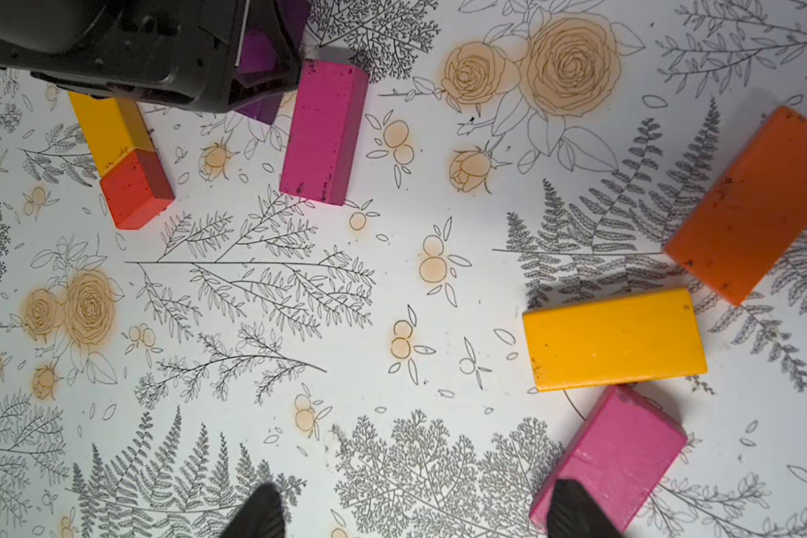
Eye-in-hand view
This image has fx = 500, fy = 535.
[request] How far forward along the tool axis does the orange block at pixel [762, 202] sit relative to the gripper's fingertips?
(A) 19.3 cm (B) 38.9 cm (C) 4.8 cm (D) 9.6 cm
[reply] D
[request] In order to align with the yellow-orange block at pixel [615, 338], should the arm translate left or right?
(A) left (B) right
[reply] B
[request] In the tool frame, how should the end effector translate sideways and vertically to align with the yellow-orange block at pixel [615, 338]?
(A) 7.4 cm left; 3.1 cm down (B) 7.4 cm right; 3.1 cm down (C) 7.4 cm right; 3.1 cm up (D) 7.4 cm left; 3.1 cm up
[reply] B
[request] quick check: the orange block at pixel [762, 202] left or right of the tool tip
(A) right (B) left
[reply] A
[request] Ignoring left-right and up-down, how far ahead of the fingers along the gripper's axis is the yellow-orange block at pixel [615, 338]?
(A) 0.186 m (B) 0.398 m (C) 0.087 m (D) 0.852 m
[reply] C
